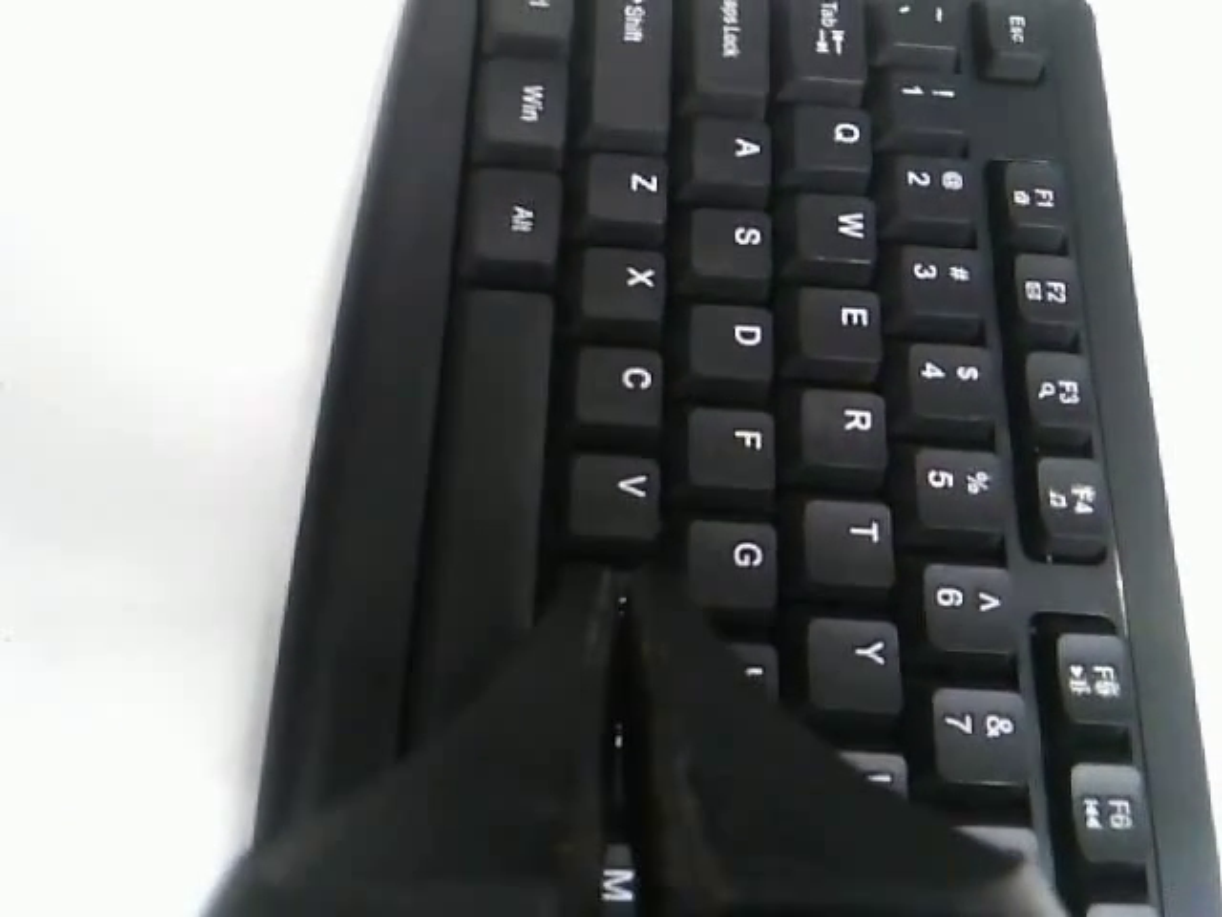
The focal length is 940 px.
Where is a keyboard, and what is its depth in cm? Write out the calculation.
Pixel: (745, 251)
Edges: (327, 388), (1157, 465)
Size in pixels = √((1157 - 327)² + (465 - 388)²) = 834 px
Actual size ≈ 14.4 cm
Distance = focal length × actual size / size in pixels = 940 × 14.4 / 834 = 16.2 cm
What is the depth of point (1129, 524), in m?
0.160
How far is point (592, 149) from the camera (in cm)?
17.4
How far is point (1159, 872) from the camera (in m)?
0.142
